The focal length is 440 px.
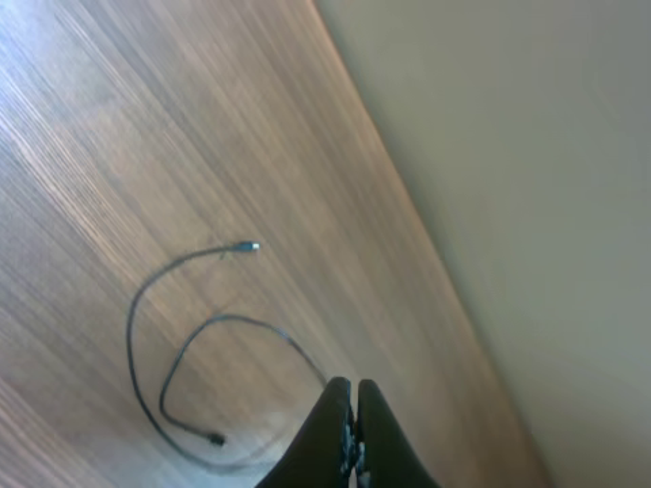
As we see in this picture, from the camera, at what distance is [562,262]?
0.56m

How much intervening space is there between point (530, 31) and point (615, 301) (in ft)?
1.15

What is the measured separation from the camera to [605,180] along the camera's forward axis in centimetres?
44.8

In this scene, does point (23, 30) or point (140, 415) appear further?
point (140, 415)

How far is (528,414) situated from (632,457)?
0.18 meters

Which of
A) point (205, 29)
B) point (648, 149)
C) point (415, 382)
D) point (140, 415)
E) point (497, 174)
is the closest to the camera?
point (648, 149)

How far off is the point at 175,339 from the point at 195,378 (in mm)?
50

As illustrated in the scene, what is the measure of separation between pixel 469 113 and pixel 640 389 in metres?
0.47

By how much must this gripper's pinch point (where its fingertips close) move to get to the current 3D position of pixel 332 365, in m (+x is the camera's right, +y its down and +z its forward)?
(0.005, 0.128, 0.495)

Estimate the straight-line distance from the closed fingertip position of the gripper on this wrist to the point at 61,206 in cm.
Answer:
41.0

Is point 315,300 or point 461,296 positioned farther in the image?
point 461,296

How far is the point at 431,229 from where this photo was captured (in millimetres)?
693

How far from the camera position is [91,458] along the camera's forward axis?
17.00 inches

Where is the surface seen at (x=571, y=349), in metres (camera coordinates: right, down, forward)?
(0.375, 0.160, 0.640)

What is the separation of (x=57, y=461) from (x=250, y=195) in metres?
0.32

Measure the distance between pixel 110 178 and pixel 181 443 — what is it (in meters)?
0.28

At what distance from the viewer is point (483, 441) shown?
780mm

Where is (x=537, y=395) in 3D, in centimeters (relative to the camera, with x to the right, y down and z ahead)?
(39.0, 27.8, 77.6)

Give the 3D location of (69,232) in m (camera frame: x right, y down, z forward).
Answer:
(-0.234, -0.011, 0.421)

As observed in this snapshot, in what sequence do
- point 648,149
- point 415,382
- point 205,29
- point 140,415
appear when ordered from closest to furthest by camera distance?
point 648,149 < point 140,415 < point 205,29 < point 415,382

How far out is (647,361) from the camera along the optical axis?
1.818 ft

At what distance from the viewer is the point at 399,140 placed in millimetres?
624

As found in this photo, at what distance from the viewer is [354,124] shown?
60.5cm

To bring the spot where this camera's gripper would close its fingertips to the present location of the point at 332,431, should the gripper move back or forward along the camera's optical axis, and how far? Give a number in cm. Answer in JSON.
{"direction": "back", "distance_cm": 2.6}

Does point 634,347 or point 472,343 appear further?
point 472,343

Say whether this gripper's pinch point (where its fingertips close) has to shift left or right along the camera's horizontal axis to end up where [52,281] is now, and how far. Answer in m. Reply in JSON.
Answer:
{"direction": "left", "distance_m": 0.252}

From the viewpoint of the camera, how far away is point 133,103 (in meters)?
0.45
